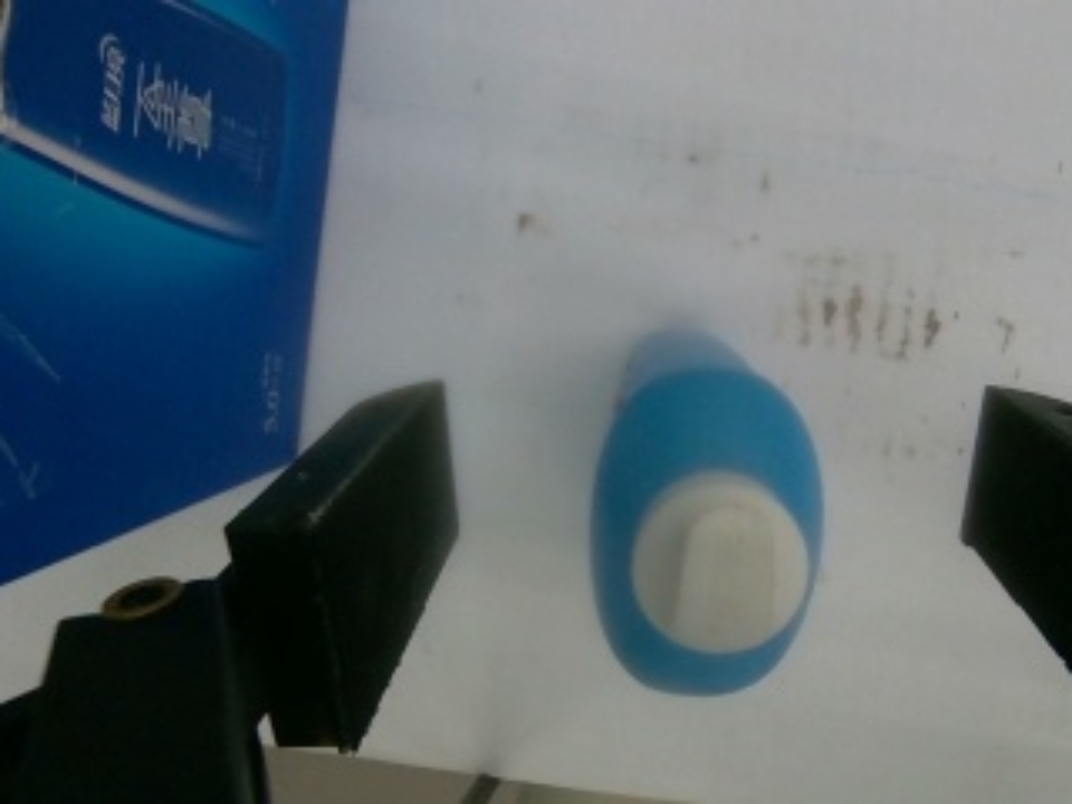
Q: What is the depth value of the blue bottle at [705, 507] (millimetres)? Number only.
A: 129
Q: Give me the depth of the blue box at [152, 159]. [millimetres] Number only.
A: 195
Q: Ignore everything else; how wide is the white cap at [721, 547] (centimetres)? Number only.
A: 3.1
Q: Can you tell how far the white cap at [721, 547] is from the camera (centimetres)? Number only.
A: 12.3
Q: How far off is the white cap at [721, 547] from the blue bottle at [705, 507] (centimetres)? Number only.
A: 0.8
